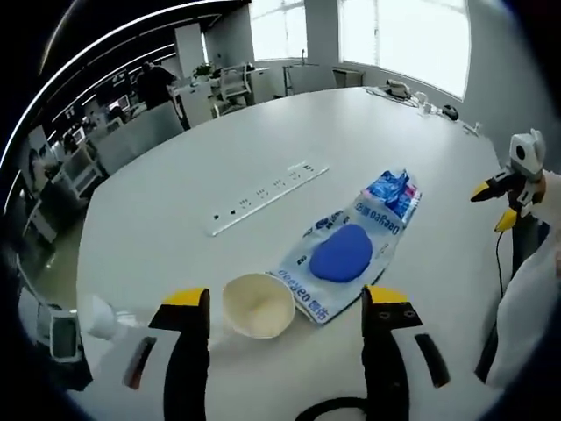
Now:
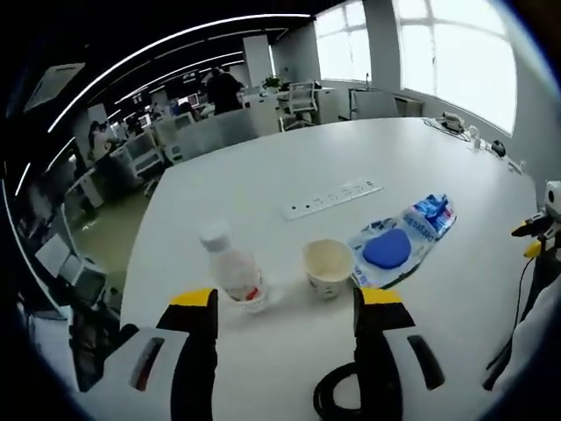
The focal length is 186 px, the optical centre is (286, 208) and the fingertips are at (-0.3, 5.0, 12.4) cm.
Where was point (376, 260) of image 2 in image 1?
[329, 273]
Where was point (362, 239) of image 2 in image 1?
[306, 247]
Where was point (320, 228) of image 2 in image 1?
[250, 240]
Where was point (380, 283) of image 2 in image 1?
[338, 307]
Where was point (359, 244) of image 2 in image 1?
[303, 255]
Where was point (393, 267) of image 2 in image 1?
[352, 278]
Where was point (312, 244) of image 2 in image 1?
[230, 284]
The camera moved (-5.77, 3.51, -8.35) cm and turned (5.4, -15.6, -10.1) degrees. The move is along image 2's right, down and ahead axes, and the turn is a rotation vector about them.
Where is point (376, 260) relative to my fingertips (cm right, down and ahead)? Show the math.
In image 1: (329, 273)
Lens distortion: large, but it has little effect on this depth
Without the rotation = (329, 273) rotated by (-5.4, 15.6, 10.1) degrees = (374, 314)
Shift in y = 314 - 260 = 54 px
Pixels from centre = 314 - 208 = 106 px
Depth = (focal length × move down - pixels from centre × move ahead) / shift = (186 × 3.51 - 106 × (-8.35)) / 54 = (652.86 - (-885.1)) / 54 = 1537.96 / 54 = 28.5 cm
Right of the camera ≈ 15.6 cm
Down from the camera ≈ 8.8 cm
Offset = (right, down, depth) - fingertips = (15.6, 8.8, 28.5) - (-0.3, 5.0, 12.4) = (15.9, 3.8, 16.1) cm
Between the fingers? no
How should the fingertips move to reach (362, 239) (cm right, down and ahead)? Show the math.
In image 1: (306, 247)
Lens distortion: small
Without the rotation = (306, 247) rotated by (-5.4, 15.6, 10.1) degrees = (351, 277)
Shift in y = 277 - 239 = 38 px
Pixels from centre = 277 - 208 = 69 px
Depth = (focal length × move down - pixels from centre × move ahead) / shift = (186 × 3.51 - 69 × (-8.35)) / 38 = (652.86 - (-576.15)) / 38 = 1229.01 / 38 = 32.3 cm
Right of the camera ≈ 14.2 cm
Down from the camera ≈ 5.6 cm
Offset = (right, down, depth) - fingertips = (14.2, 5.6, 32.3) - (-0.3, 5.0, 12.4) = (14.5, 0.6, 19.9) cm
Between the fingers? no
